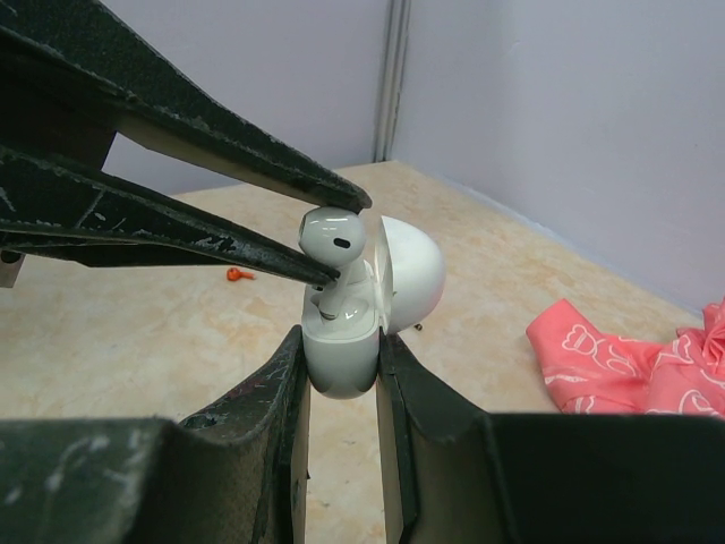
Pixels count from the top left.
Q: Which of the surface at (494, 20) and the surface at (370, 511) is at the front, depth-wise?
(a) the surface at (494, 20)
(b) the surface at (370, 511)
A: b
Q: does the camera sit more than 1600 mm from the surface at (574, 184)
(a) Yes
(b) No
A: b
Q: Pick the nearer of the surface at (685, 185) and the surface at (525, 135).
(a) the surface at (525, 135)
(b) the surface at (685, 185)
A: b
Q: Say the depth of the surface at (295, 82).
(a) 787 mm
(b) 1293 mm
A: a
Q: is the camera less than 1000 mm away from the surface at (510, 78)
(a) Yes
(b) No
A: a
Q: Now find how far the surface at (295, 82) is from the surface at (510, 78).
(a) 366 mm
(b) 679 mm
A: a
